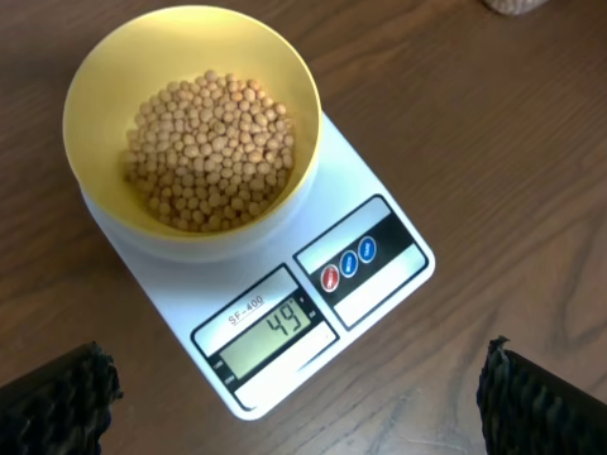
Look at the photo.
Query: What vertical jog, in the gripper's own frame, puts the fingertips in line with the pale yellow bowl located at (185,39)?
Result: Go 0.067 m up.
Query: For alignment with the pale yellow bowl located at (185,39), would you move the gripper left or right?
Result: Left, no doubt.
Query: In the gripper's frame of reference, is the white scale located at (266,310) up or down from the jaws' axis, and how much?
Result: Go 0.074 m down.
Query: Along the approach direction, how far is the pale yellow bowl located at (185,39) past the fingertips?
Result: 0.166 m more.
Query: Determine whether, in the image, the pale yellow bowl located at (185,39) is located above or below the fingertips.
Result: In the image, the pale yellow bowl located at (185,39) is above the fingertips.
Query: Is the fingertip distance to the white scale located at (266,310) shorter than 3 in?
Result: No
